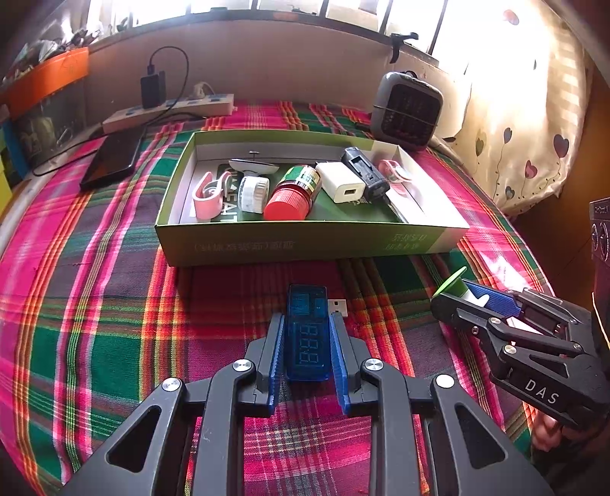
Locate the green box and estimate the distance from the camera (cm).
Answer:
(305, 244), 14.6 cm

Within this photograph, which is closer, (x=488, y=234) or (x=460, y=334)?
(x=460, y=334)

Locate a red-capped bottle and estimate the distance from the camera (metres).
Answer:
(293, 186), 0.160 metres

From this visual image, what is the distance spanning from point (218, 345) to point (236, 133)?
0.657 feet

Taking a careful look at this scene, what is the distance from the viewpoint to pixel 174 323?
0.118 m

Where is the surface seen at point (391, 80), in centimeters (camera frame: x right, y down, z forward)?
(13.9, -28.4, 27.5)

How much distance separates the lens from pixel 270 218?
0.156 m

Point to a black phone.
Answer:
[112,160]

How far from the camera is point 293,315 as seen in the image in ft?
0.406

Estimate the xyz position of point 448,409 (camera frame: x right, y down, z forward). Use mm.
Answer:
(44, 46, 51)

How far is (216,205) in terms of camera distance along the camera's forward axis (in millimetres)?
163

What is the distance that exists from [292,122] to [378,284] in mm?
312

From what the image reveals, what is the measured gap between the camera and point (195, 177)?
0.201 meters

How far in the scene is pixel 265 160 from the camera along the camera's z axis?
234mm

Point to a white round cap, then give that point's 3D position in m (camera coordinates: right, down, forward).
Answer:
[254, 192], at (-0.036, -0.047, 0.159)

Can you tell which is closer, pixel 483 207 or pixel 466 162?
pixel 483 207

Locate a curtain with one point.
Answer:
(533, 114)

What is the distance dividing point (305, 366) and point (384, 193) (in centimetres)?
17.7

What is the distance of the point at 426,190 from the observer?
22.2 cm

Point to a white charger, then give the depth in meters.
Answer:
(341, 186), 0.194 meters

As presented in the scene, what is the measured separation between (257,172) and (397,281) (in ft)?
0.477

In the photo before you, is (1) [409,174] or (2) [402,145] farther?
(2) [402,145]

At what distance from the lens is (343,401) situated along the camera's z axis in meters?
0.069
